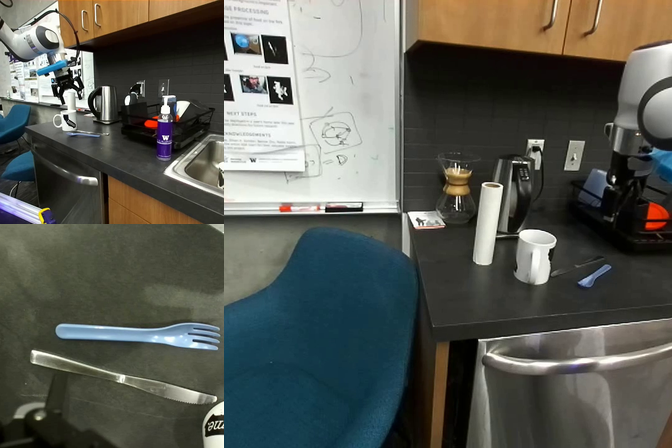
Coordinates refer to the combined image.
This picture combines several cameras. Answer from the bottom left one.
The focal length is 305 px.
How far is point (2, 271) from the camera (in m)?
0.34
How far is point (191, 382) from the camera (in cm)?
33.4
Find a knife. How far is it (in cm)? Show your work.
Position in the image: (122, 378)
Edge pixels: (30, 355), (213, 402)
Size in the image = sqrt((213 - 30)^2 + (402 - 355)^2) = 189 px
Physical size ≈ 21.7 cm
Distance from the camera = focal length * physical size / size in the image = 305 * 21.7 / 189 = 35.0 cm
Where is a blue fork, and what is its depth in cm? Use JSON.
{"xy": [122, 333], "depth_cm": 32.6}
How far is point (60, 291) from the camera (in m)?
0.33
